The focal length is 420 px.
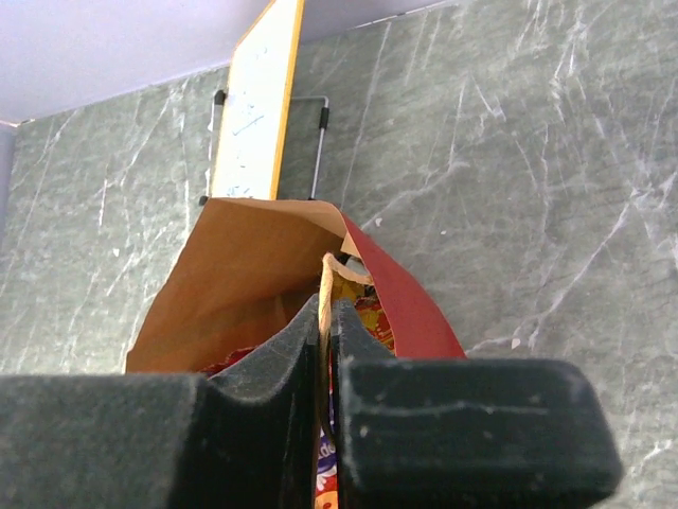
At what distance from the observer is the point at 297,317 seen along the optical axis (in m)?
0.12

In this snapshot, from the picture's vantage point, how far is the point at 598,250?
391mm

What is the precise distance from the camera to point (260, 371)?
0.08 metres

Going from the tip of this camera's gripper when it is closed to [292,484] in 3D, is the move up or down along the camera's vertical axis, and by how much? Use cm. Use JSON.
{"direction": "down", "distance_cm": 2.1}

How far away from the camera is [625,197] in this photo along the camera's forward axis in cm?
38.8

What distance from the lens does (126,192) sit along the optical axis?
2.181 ft

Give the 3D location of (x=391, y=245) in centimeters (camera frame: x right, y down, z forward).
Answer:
(5.0, -0.7, 47.4)

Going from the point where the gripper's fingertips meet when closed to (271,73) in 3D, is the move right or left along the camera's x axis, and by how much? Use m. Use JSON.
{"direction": "left", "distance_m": 0.075}

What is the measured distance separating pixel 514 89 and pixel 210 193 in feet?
1.35

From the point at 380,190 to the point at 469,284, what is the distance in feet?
0.49

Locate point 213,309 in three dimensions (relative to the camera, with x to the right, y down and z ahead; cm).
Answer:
(-10.5, 4.5, 32.9)

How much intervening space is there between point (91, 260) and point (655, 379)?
763mm

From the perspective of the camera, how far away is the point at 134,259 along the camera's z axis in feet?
2.09

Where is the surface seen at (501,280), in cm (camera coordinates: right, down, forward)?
(15.7, 2.9, 42.2)

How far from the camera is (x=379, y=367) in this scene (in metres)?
0.03

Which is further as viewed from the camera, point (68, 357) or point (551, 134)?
point (68, 357)

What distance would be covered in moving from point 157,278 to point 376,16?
1.542 ft

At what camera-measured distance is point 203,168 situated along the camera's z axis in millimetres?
604

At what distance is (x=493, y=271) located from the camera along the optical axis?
1.400ft

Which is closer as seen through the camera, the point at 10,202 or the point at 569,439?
the point at 569,439

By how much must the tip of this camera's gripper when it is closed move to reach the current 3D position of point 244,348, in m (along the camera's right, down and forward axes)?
(-0.087, 0.068, 0.216)

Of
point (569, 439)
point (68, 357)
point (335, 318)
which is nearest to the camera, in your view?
point (569, 439)

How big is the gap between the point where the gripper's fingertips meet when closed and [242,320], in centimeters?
23.4

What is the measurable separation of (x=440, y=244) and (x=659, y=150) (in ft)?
0.72

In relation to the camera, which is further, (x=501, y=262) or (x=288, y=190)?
(x=288, y=190)

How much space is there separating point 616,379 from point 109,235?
0.70 meters

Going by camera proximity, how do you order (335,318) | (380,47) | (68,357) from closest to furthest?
(335,318) < (380,47) < (68,357)
